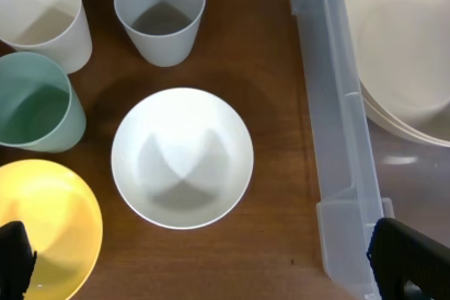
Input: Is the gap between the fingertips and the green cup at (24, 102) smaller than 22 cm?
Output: No
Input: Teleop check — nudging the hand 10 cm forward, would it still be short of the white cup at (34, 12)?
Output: Yes
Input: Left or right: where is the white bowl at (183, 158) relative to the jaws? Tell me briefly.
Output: left
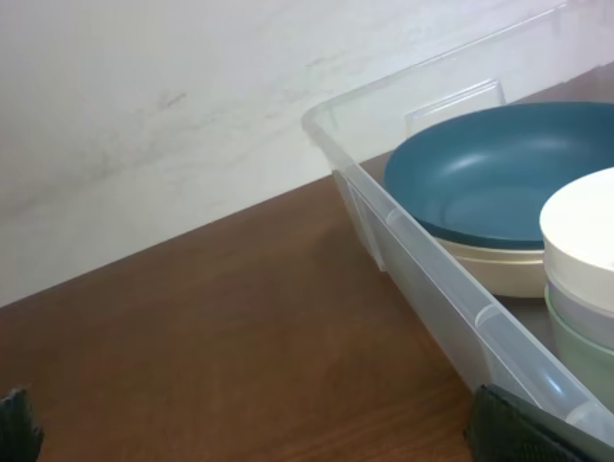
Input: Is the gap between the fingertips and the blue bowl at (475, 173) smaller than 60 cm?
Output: Yes
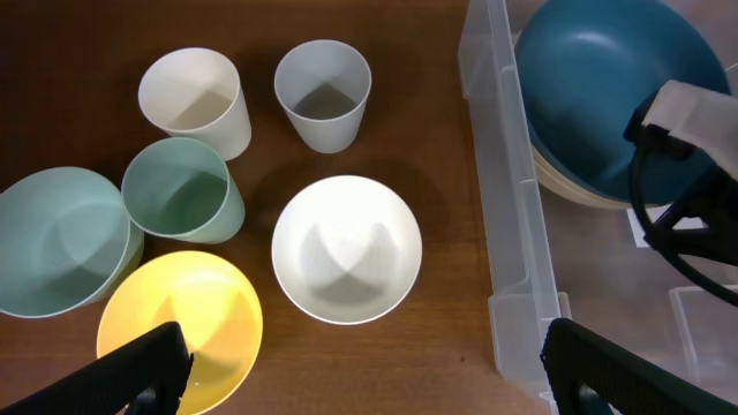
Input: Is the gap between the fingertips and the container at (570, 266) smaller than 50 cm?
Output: Yes
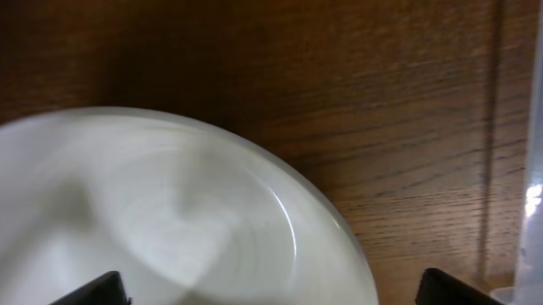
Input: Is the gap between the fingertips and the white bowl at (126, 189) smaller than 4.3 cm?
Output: No
